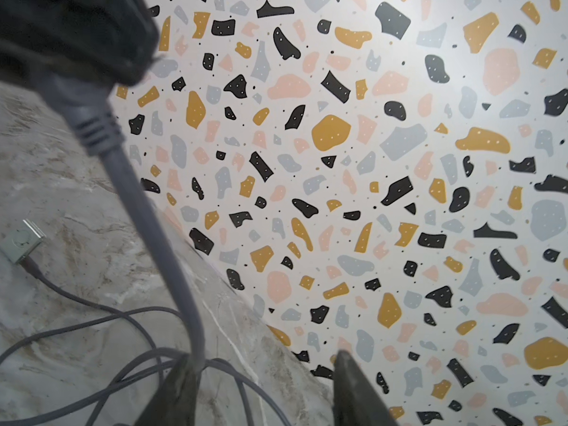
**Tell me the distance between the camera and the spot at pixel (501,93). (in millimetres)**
Around 503 millimetres.

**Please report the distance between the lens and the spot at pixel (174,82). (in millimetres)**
Around 571 millimetres.

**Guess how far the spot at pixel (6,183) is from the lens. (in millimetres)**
Around 407 millimetres.

